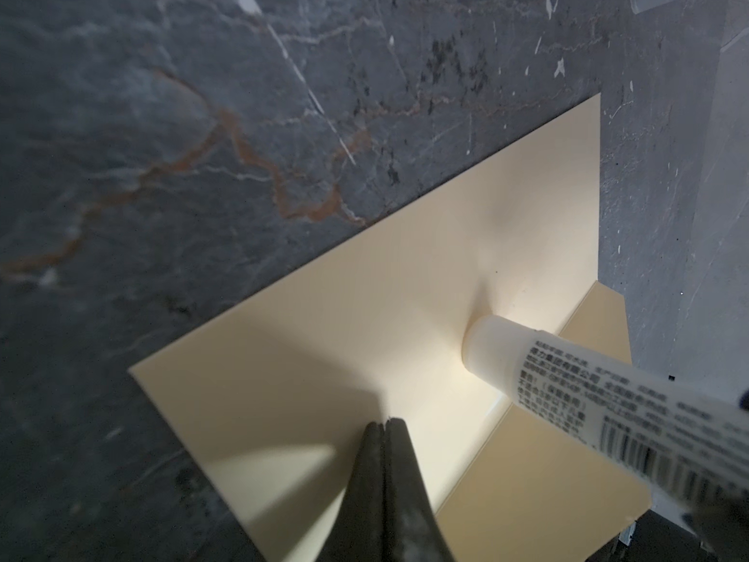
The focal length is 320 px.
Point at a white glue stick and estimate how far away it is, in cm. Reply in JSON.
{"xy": [698, 446], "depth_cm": 6.9}
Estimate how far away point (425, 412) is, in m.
0.111
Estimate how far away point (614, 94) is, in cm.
19.3
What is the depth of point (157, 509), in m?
0.062
